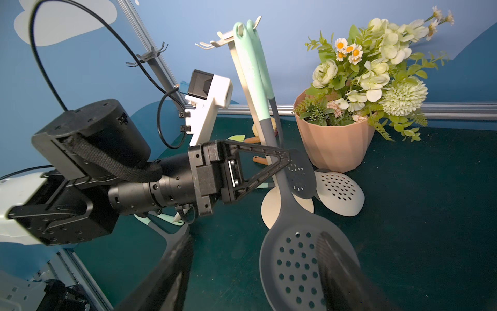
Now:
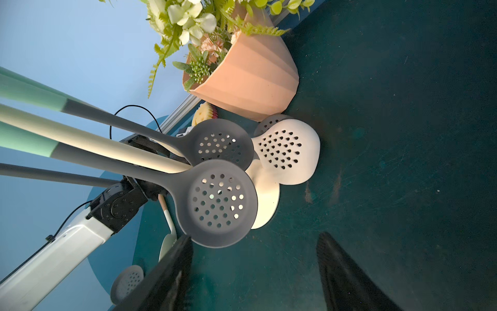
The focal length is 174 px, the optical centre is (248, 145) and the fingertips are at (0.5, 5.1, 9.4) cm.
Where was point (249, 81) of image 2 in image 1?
[343, 145]
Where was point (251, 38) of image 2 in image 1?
[367, 126]
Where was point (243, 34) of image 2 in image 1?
[366, 122]
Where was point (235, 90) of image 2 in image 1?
[330, 142]
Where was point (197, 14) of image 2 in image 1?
[359, 101]
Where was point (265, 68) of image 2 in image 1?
[357, 145]
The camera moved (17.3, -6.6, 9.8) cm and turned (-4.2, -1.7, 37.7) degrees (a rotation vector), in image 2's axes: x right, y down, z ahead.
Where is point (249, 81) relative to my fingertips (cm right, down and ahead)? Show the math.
In image 1: (343, 145)
Lens distortion: small
Without the rotation = (343, 145) rotated by (4.2, 1.7, -37.7) degrees = (326, 71)
Disparity in x = 326 - 249 = 77 px
Pixels from centre = 326 - 248 = 78 px
Depth = (focal length * move right - pixels from centre * move ahead) / disparity = (174 * 17.3 - 78 * 9.8) / 77 = (3010.2 - 764.4) / 77 = 2245.8 / 77 = 29.2 cm
Right of the camera ~ 0.1 cm
Down from the camera ~ -10.0 cm
From the fingertips = (right, down, depth) - fingertips = (0.1, -10.0, 29.2) - (0.5, 5.1, 9.4) = (-0.4, -15.1, 19.8) cm
Between the fingers? no
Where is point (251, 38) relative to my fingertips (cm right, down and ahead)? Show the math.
In image 1: (367, 126)
Lens distortion: small
Without the rotation = (367, 126) rotated by (4.2, 1.7, -37.7) degrees = (335, 39)
Disparity in x = 335 - 251 = 84 px
Pixels from centre = 335 - 248 = 87 px
Depth = (focal length * move right - pixels from centre * move ahead) / disparity = (174 * 17.3 - 87 * 9.8) / 84 = (3010.2 - 852.6) / 84 = 2157.6 / 84 = 25.7 cm
Right of the camera ~ 0.4 cm
Down from the camera ~ -14.7 cm
From the fingertips = (right, down, depth) - fingertips = (0.4, -14.7, 25.7) - (0.5, 5.1, 9.4) = (-0.1, -19.8, 16.3) cm
Between the fingers? no
